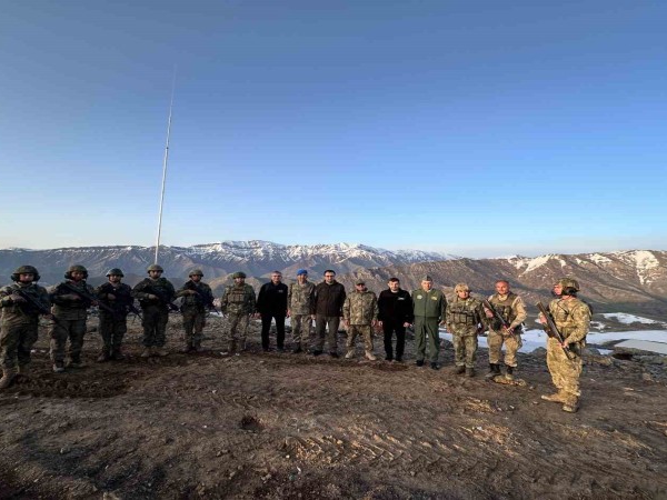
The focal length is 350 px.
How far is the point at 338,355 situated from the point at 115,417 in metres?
6.85

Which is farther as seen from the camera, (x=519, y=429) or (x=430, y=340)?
(x=430, y=340)

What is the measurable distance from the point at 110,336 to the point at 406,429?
7966mm

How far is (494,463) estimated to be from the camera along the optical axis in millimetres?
4701

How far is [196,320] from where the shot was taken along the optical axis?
10506 millimetres

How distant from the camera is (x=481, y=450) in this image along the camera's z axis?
5.03 metres

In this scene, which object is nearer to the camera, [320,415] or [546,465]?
[546,465]

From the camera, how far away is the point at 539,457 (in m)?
4.95

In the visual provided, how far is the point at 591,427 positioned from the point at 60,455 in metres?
7.97

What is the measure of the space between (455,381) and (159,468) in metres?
6.65

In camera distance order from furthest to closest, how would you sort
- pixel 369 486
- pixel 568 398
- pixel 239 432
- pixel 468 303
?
pixel 468 303, pixel 568 398, pixel 239 432, pixel 369 486

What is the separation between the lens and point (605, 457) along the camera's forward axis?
5103 mm

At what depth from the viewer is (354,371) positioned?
29.7ft

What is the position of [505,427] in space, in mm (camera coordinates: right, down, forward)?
(2774, 2906, 5792)

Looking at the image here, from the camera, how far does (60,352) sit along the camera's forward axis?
7801mm

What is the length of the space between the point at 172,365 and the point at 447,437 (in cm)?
681

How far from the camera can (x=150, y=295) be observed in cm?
934

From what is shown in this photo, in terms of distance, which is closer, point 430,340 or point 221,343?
point 430,340

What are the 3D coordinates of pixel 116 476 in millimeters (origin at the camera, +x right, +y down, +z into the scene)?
(-2526, 2639, 3917)

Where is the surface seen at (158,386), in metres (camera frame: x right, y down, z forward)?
(-3.66, 2.87, 7.10)

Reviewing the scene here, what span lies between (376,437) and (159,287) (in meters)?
7.39

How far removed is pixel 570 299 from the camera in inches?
293

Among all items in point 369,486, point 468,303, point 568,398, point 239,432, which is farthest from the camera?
point 468,303
